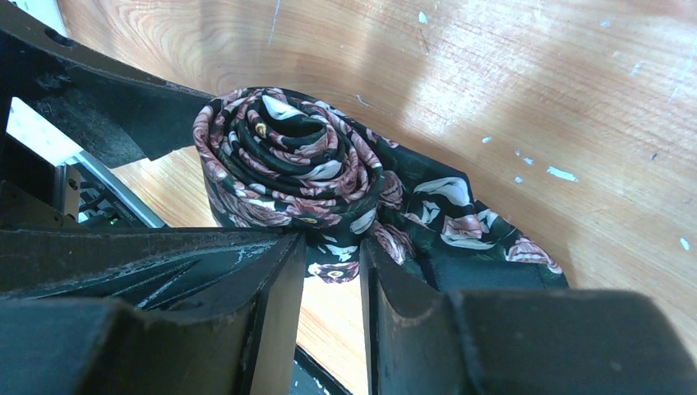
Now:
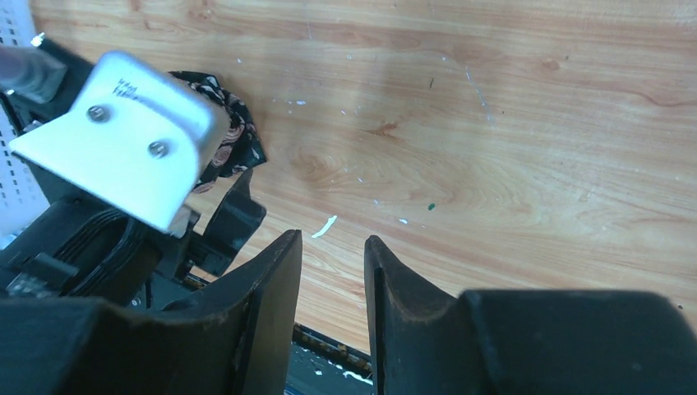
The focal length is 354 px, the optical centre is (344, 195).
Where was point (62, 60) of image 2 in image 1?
moved
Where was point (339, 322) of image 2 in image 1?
out of view
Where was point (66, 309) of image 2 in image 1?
on the gripper
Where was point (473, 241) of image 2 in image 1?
out of view
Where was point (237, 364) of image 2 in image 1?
on the gripper
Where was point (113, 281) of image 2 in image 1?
moved
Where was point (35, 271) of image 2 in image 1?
out of view
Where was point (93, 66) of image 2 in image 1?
moved
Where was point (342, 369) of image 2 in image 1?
out of view
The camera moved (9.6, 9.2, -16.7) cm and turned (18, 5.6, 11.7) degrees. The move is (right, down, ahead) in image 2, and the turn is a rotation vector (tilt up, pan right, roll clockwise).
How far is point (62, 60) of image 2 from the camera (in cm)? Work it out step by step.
In image 1: it moved, so can't triangulate
Estimated depth: about 10.6 cm
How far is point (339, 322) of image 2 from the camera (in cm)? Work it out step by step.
In image 1: out of view, so can't triangulate
Estimated depth: about 32.8 cm
